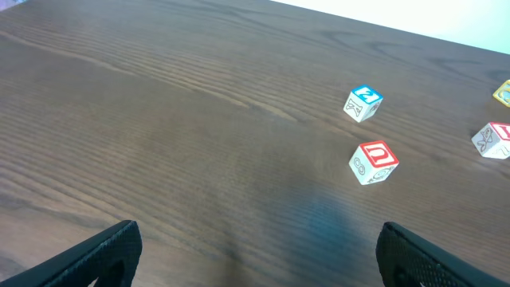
Taking image rows numbered from the bottom, is the row of the block seen at column 365, row 99 minus the row of the cube seen at column 374, row 162 negative or positive? Answer in JSON.
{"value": "positive"}
Trimming the picture strip by strip from its top, does the block seen at column 365, row 99 survive longer than the cube seen at column 374, row 162? Answer in JSON.
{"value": "no"}
